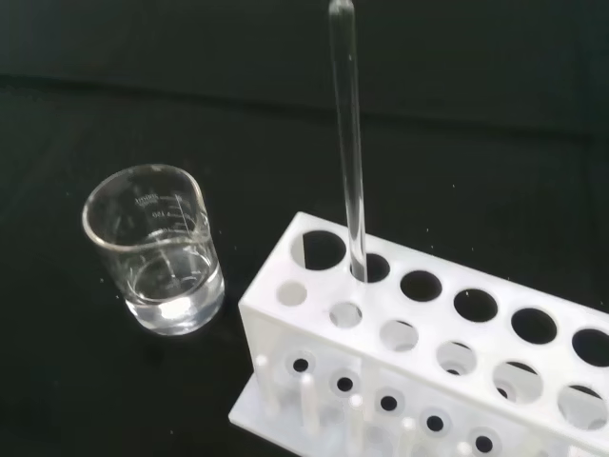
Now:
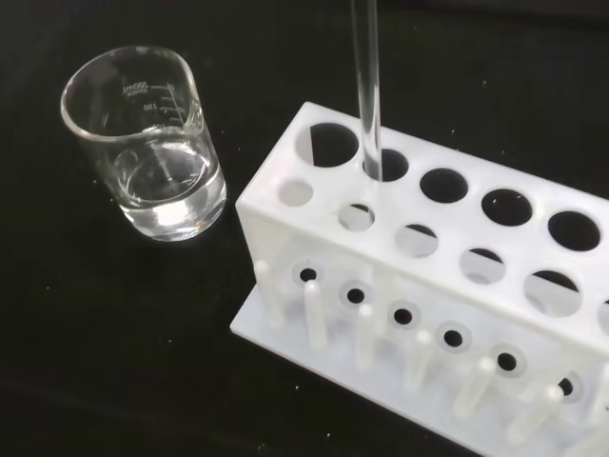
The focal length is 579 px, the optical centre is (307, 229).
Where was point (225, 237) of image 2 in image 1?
[223, 329]
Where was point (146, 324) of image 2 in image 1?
[149, 415]
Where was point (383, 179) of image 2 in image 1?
[368, 281]
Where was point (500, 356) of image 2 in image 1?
[477, 439]
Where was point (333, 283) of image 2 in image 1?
[324, 372]
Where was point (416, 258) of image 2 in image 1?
[399, 352]
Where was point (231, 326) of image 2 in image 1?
[230, 416]
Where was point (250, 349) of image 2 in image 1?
[248, 438]
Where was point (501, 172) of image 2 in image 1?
[470, 274]
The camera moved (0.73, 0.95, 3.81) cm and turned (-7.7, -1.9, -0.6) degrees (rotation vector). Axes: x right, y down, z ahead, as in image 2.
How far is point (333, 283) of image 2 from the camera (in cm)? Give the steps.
Match in image 1: (324, 372)
Lens distortion: small
With the camera's turn undone = (324, 372) rotated by (7.7, 1.9, 0.6) degrees = (342, 292)
Disparity in x = 342 − 333 = 9 px, too small to triangulate
Estimated depth ≈ 33.3 cm
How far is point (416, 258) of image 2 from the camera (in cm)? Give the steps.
Match in image 1: (399, 352)
Lens distortion: small
With the camera's turn undone = (399, 352) rotated by (7.7, 1.9, 0.6) degrees = (416, 274)
Disparity in y = 274 − 258 = 16 px
Pixels from centre = 274 − 229 = 45 px
Depth = (focal length × move down − pixels from centre × move ahead) ÷ disparity = (579 × 0.95 − 45 × 3.81) ÷ 16 = (550.05 − 171.45) ÷ 16 = 378.6 ÷ 16 = 23.7 cm
